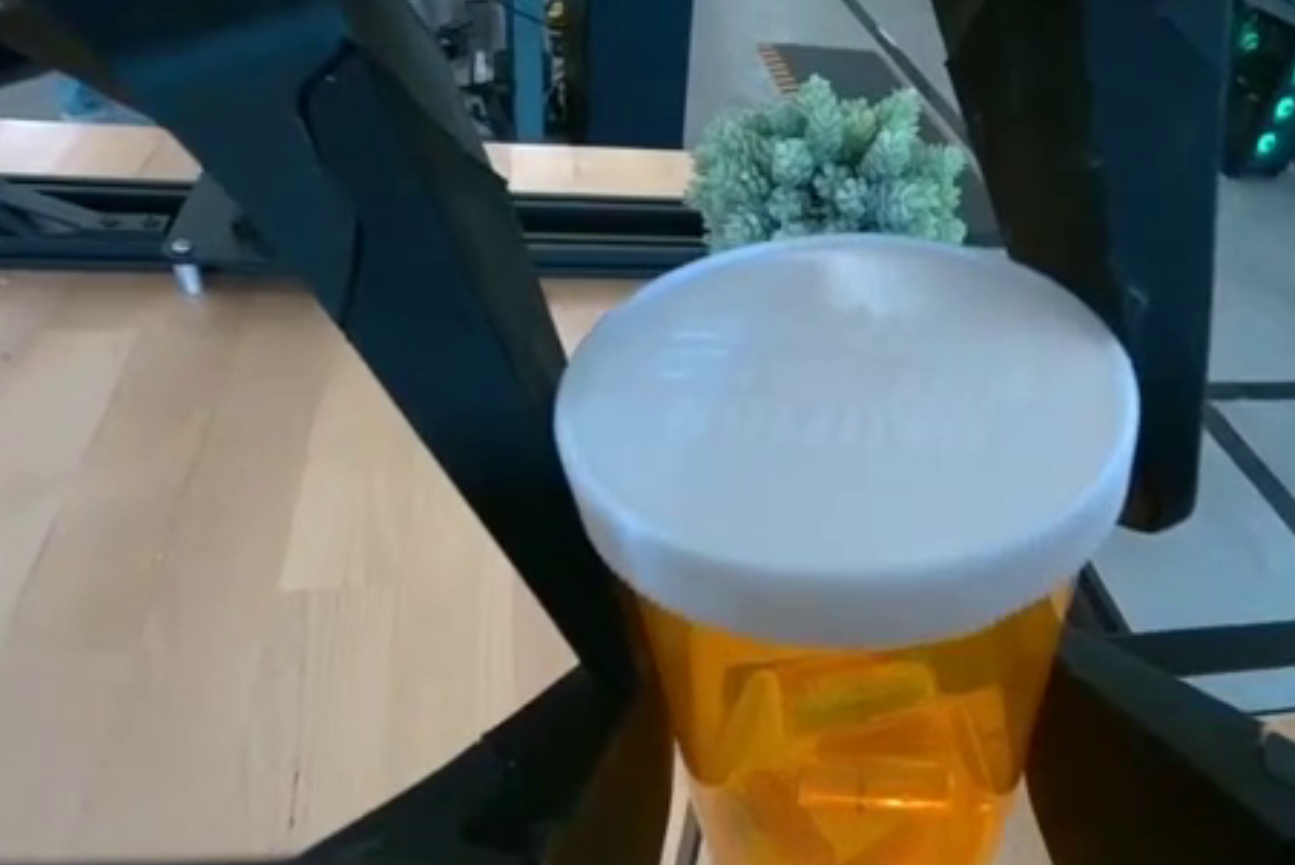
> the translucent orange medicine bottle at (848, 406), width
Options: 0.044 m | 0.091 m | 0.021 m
0.044 m
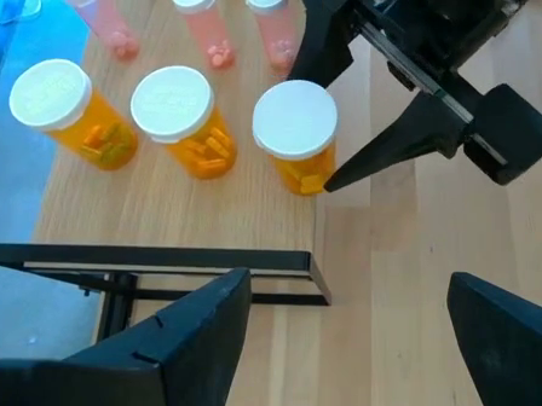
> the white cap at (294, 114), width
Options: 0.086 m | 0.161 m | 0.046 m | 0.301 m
0.046 m
